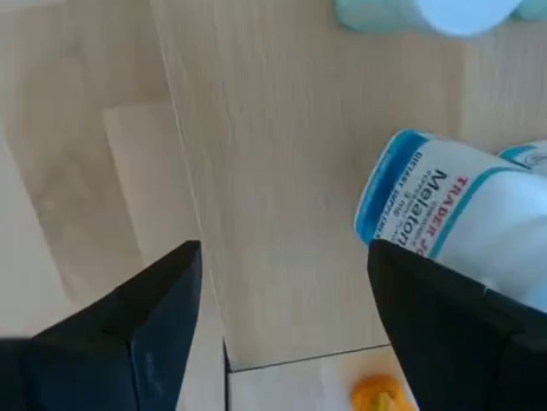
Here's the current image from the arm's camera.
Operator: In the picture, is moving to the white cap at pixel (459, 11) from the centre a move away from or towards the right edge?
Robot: towards
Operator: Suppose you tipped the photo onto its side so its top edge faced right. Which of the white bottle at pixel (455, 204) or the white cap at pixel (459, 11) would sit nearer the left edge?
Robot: the white bottle
